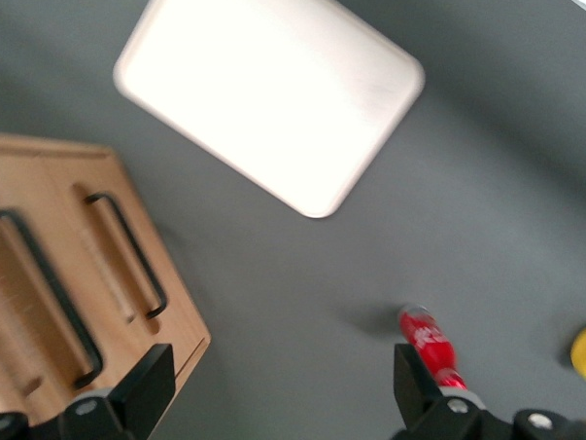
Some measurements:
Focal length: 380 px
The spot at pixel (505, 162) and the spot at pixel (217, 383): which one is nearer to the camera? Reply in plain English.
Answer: In the depth comparison of the spot at pixel (505, 162) and the spot at pixel (217, 383), the closer one is the spot at pixel (505, 162).
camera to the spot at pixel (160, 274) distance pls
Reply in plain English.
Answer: From the viewpoint of this photo, the spot at pixel (160, 274) is 22.0 inches away.
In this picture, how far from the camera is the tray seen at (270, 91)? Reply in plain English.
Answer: The tray seen at (270, 91) appears at a camera distance of 21.7 inches.
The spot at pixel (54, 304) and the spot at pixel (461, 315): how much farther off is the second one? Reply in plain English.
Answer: The extra depth of the spot at pixel (461, 315) over the spot at pixel (54, 304) is 9.1 inches.
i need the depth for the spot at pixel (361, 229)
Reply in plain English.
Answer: The spot at pixel (361, 229) lies at roughly 22.6 inches from the camera.
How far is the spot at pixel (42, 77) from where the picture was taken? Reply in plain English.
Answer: The estimated depth of the spot at pixel (42, 77) from the camera is 22.5 inches.
